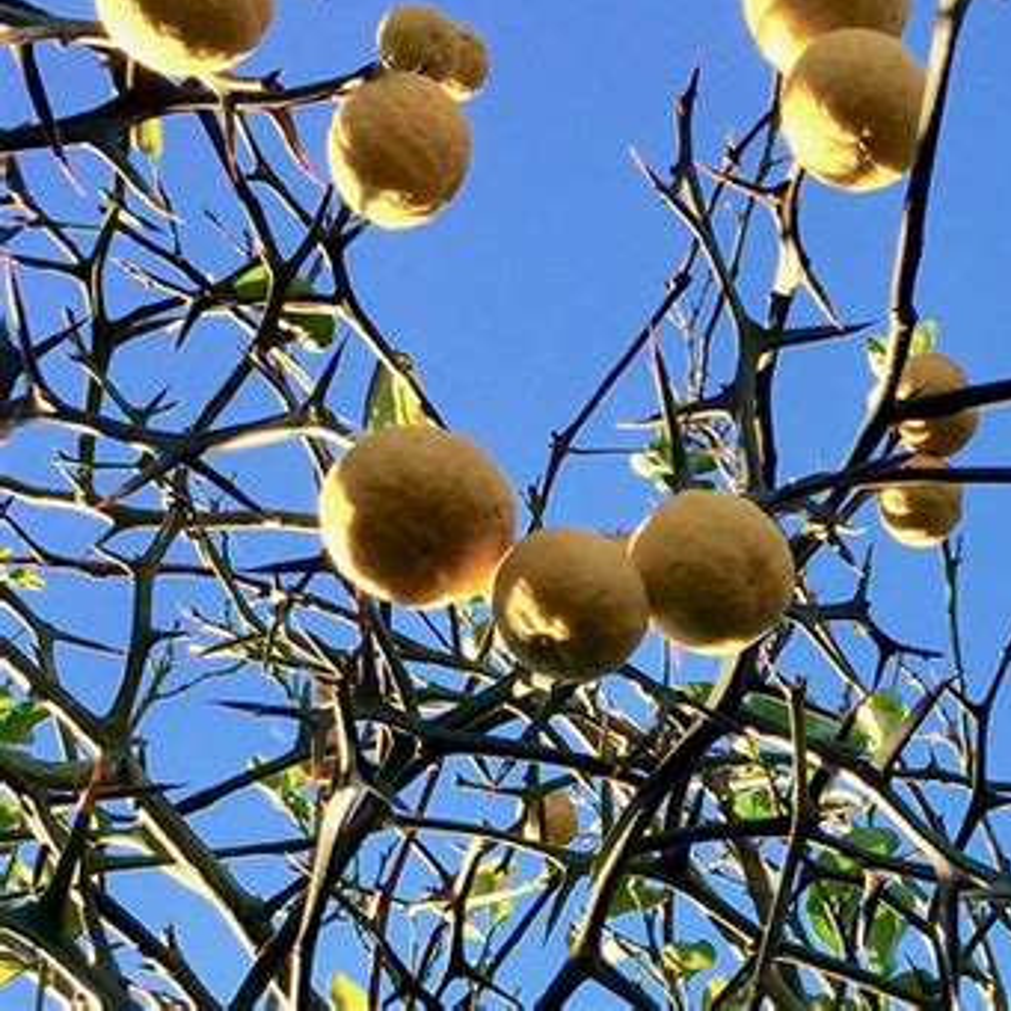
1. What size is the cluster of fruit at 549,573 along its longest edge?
About 109 millimetres.
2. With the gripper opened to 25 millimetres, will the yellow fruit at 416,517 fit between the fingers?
Nope.
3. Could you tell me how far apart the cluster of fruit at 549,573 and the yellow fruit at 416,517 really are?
About 33 millimetres.
